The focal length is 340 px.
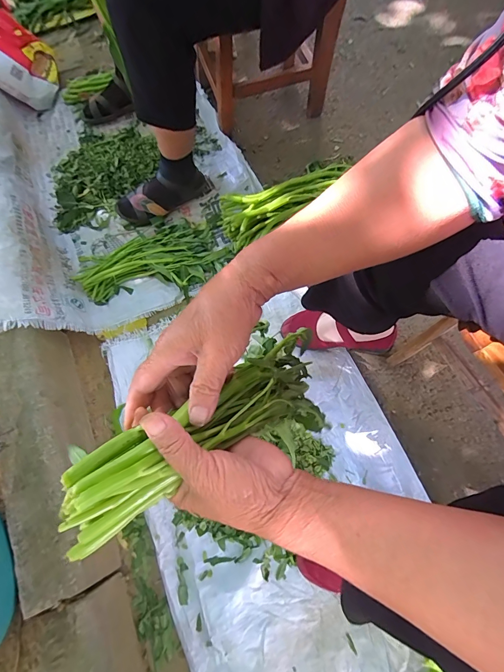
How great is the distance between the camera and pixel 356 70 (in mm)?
1067

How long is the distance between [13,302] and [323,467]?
0.684 metres

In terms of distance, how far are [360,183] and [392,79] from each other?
106.9 centimetres

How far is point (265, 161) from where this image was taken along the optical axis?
94.6 cm

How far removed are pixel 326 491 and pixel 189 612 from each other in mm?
527

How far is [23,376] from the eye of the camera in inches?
24.25

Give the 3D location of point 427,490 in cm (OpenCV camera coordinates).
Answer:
(33.0, 29.1, 64.8)

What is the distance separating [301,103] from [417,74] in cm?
36.0

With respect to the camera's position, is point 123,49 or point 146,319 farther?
point 146,319

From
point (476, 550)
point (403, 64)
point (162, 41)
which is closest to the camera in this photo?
point (476, 550)

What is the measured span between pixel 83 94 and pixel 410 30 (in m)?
1.047

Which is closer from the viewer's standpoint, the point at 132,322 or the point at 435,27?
the point at 132,322

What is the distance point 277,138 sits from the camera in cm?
97.6

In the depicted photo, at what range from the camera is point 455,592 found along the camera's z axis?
18.8 centimetres

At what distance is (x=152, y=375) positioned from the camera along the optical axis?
0.871ft

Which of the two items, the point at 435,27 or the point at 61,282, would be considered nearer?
the point at 61,282

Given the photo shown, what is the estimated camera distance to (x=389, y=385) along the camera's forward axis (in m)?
0.729

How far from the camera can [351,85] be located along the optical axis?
1.045 meters

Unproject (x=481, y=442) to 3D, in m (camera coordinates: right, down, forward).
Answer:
(0.450, 0.209, 0.676)

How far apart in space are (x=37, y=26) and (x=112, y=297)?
3.635ft

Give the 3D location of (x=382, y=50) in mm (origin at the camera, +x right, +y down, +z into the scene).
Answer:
(406, -886, 1071)

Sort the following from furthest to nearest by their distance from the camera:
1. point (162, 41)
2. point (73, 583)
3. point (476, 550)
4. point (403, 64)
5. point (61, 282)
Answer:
point (403, 64) > point (61, 282) > point (162, 41) > point (73, 583) > point (476, 550)

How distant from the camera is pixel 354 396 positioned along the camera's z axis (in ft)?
2.346
